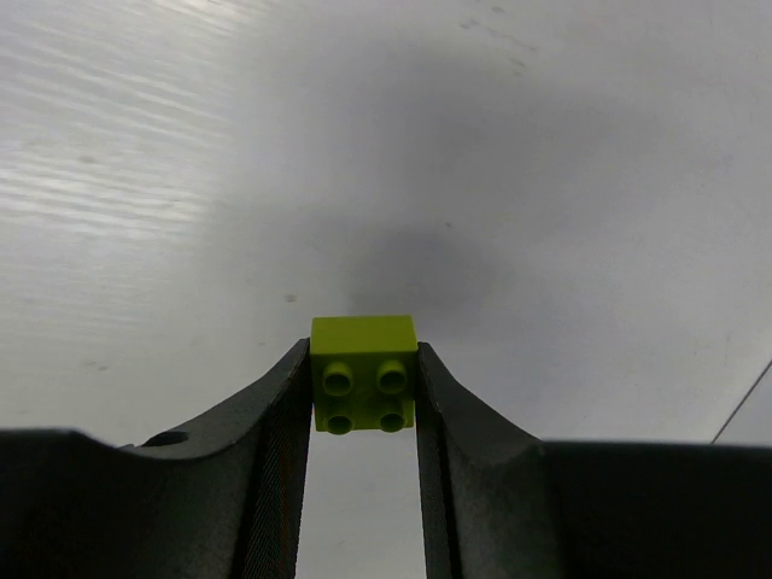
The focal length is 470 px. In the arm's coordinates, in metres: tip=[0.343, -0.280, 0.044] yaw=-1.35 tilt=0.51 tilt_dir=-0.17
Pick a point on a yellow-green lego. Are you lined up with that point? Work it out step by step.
Yellow-green lego: pixel (363, 356)
Where the gripper would land: (365, 348)
Offset right in the picture ≈ -0.003 m
Offset up in the picture ≈ 0.006 m
Picture right, in the arm's axes = (cos(yaw), sin(yaw)) = (cos(-1.35), sin(-1.35)) = (0.219, -0.976)
Picture up, in the arm's axes = (-sin(yaw), cos(yaw)) = (0.976, 0.219)
Move = offset right × picture right + offset up × picture up = -0.003 × (0.219, -0.976) + 0.006 × (0.976, 0.219) = (0.005, 0.004) m
Goal = tip + move = (0.343, -0.280) + (0.005, 0.004) = (0.348, -0.276) m
Length of the move = √(0.005² + 0.004²) = 0.006 m
Lined up (within 0.02 m)? 0.006 < 0.02, so yes
